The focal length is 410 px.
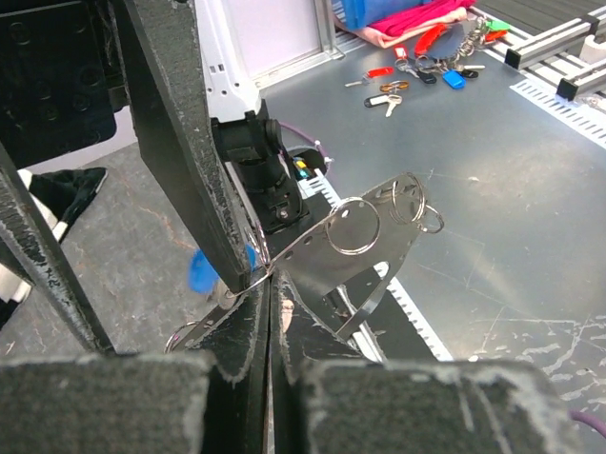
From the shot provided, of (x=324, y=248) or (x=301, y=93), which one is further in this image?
(x=301, y=93)

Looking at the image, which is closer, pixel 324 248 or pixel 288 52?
pixel 324 248

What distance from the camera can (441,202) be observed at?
56.2cm

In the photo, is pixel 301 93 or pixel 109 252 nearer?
pixel 109 252

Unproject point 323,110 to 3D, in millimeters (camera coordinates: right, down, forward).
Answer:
(35, -206, 734)

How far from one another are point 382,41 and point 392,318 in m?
0.575

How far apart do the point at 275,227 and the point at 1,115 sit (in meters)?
0.467

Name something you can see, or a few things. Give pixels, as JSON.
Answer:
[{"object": "thin keyring", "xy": [330, 229]}]

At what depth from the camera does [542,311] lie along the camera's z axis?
44.8cm

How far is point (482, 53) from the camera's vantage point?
75.1 cm

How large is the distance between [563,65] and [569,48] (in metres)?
0.043

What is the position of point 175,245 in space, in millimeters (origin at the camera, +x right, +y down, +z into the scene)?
(-190, 27, 602)

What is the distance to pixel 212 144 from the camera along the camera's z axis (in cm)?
10.8

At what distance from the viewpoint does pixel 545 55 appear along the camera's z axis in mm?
706

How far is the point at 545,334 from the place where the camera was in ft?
1.424

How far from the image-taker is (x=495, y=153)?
59.7 centimetres

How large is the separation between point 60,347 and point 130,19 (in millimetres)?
556

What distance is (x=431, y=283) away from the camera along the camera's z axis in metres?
0.492
